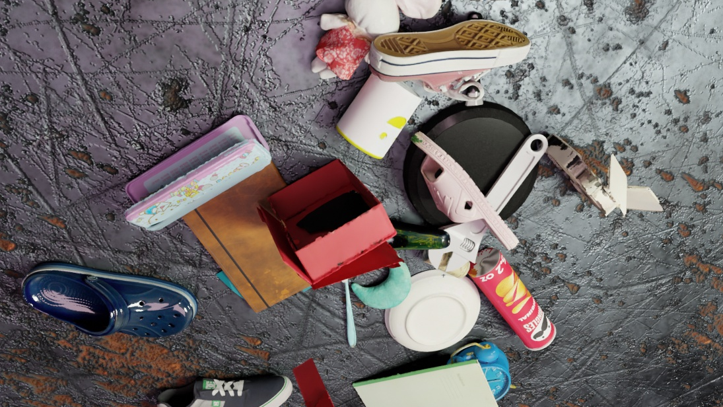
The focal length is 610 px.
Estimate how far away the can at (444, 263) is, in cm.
105.2
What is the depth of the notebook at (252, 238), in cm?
97.7
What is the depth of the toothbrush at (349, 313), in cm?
107.1
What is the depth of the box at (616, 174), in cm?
94.3
